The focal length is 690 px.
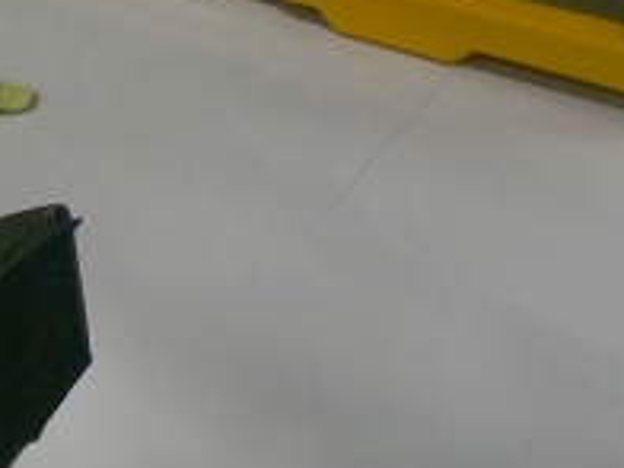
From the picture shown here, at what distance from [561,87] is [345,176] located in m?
0.09

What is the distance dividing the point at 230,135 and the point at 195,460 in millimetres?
112

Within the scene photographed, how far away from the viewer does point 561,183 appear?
205 millimetres

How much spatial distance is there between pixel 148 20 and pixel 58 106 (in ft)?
0.21

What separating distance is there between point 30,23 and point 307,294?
18.4cm

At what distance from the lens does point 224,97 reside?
0.24m

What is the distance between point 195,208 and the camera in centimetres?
20.6

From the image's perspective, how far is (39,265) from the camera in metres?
0.08

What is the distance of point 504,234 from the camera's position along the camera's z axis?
19.2 centimetres

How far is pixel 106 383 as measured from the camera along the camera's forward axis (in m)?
0.17

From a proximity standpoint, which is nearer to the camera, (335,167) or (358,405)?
(358,405)

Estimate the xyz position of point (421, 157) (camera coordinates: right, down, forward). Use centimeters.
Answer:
(3.5, -2.4, 21.7)

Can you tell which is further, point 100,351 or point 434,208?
point 434,208

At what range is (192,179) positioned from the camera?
0.21m

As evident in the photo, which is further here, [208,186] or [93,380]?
[208,186]

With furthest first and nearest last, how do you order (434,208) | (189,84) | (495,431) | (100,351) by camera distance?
(189,84) > (434,208) > (100,351) > (495,431)

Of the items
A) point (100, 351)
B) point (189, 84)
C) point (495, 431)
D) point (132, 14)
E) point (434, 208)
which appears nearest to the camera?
point (495, 431)

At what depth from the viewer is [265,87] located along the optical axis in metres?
0.25

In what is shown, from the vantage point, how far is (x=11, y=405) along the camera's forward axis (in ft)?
0.25

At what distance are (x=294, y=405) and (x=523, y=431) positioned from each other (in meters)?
0.05

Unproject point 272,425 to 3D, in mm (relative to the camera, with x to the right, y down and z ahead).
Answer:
(-8, 42, 156)

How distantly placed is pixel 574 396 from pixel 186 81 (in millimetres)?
170

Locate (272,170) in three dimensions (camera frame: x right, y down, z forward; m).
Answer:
(-0.012, -0.020, 0.217)
